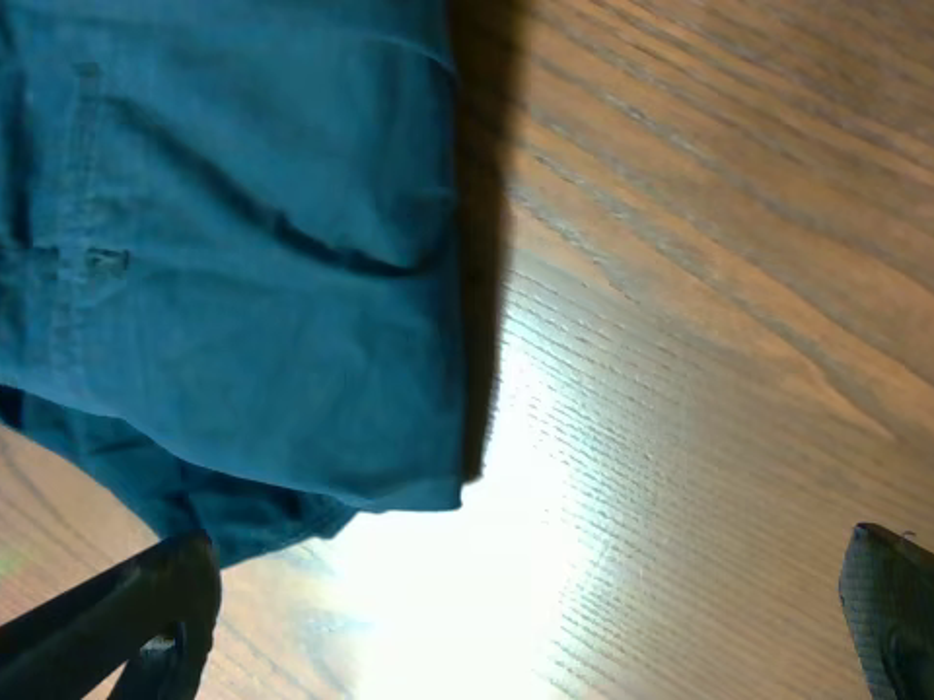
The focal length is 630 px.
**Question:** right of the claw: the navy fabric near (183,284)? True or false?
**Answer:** false

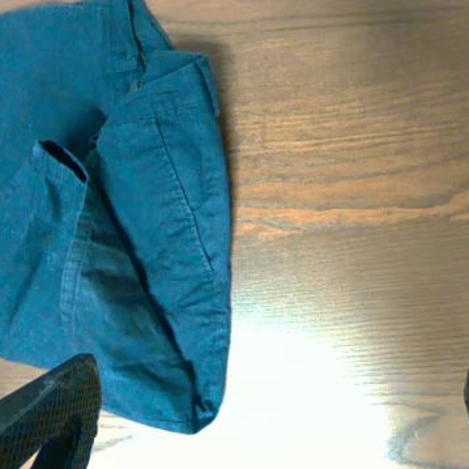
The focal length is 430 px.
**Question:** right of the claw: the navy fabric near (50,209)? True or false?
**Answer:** false

